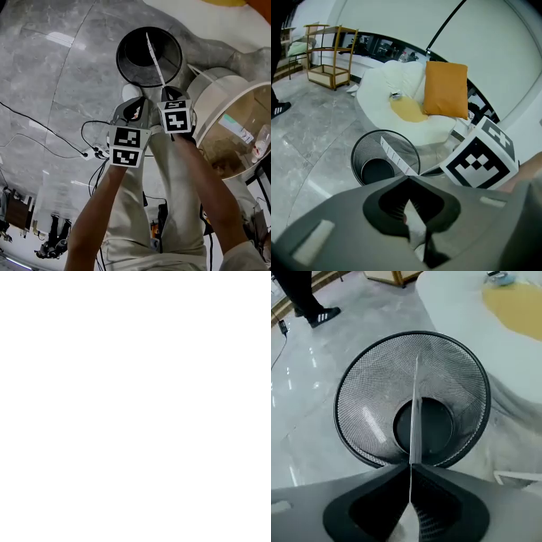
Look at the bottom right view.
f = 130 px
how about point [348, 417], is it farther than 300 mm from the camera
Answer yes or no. No
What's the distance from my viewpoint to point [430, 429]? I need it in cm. About 42 cm
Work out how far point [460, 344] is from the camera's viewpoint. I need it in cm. About 19 cm
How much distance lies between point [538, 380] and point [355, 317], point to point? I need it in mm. About 1004 mm
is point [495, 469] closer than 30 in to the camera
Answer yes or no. Yes
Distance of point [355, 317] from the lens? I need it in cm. About 77 cm
